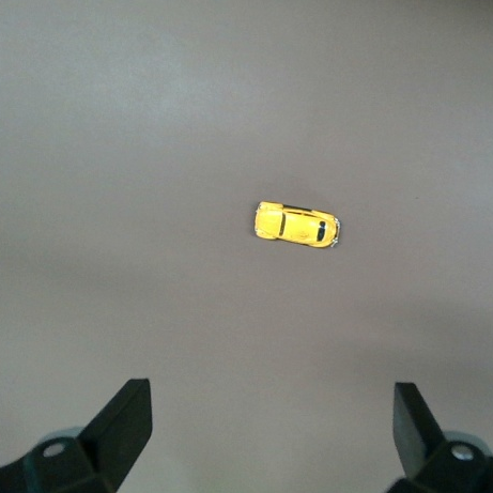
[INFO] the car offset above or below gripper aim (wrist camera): 0.037 metres up.
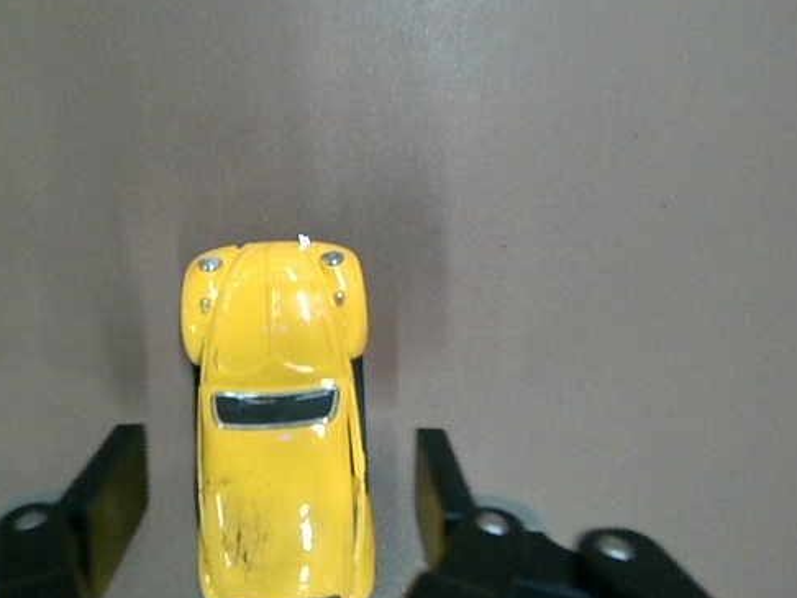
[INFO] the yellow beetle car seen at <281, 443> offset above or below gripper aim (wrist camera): 0.013 metres up.
